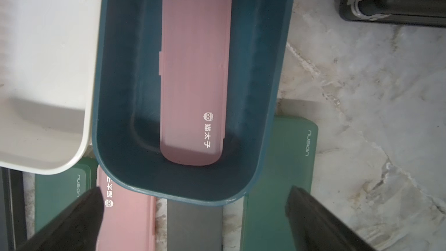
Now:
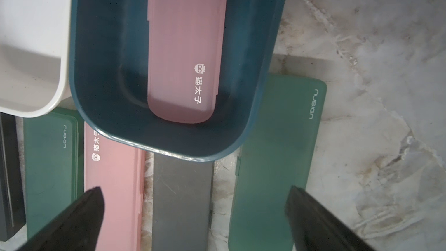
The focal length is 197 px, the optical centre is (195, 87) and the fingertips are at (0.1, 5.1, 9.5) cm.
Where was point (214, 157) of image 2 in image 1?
[228, 200]
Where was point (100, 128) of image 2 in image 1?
[116, 177]
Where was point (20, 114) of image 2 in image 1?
[41, 171]
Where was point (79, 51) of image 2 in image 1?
[101, 108]
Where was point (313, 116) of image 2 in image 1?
[308, 153]
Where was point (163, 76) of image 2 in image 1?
[175, 125]
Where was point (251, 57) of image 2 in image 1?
[253, 103]
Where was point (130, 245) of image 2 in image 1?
out of view
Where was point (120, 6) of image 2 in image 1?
[132, 62]
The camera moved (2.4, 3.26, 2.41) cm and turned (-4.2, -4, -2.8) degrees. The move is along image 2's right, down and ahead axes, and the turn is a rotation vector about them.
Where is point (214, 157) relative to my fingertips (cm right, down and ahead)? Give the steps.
Match in image 1: (228, 200)
Lens distortion: small, but non-square pixels can throw off triangulation
Depth by eye ~ 16.4 cm
Right of the camera ~ 1.6 cm
Down from the camera ~ 5.4 cm
From the fingertips = (right, down, depth) - fingertips = (1.6, 5.4, 16.4) - (0.1, 5.1, 9.5) = (1.5, 0.3, 6.9) cm
Between the fingers? no
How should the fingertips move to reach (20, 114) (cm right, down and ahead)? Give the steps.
Match in image 1: (41, 171)
Lens distortion: small
With the camera's turn undone = (41, 171) rotated by (4.2, 4, 2.8) degrees = (62, 144)
Parallax in x = 62 - 20 = 42 px
Pixels from centre = 62 - 195 = -133 px
Depth = (focal length * move right - pixels from centre * move ahead) / parallax = (197 * 2.4 - (-133) * 2.41) / 42 = (472.8 - (-320.53)) / 42 = 793.33 / 42 = 18.9 cm
Right of the camera ~ -16.9 cm
Down from the camera ~ 2.4 cm
From the fingertips = (right, down, depth) - fingertips = (-16.9, 2.4, 18.9) - (0.1, 5.1, 9.5) = (-17.0, -2.7, 9.4) cm
Between the fingers? no
